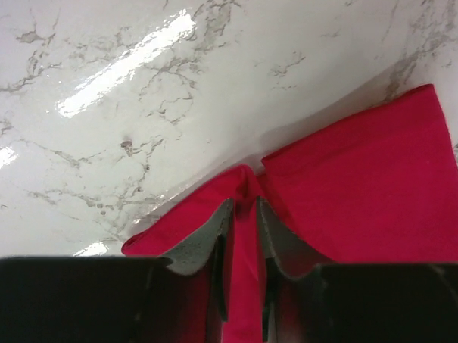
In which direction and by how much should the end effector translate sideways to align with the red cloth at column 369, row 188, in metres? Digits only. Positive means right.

+0.077

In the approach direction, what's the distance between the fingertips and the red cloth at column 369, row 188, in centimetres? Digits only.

2.6

